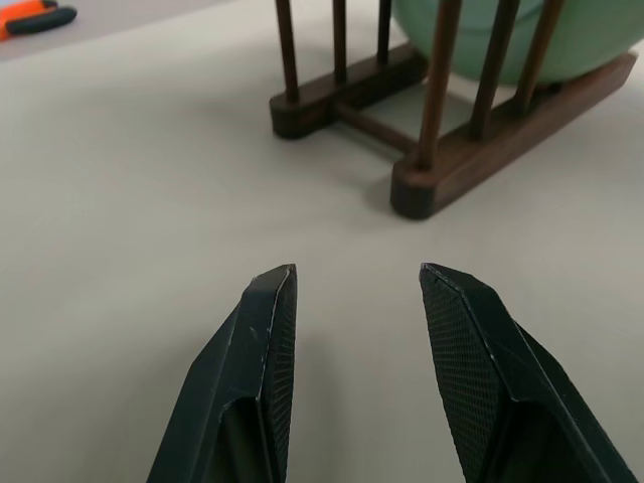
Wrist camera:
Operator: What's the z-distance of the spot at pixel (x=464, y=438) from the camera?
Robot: Maybe 75 millimeters.
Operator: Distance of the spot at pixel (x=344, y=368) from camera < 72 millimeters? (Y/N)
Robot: N
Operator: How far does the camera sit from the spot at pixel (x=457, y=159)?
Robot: 179 millimeters or so.
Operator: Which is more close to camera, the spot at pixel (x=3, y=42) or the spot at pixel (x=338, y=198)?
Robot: Closer: the spot at pixel (x=338, y=198)
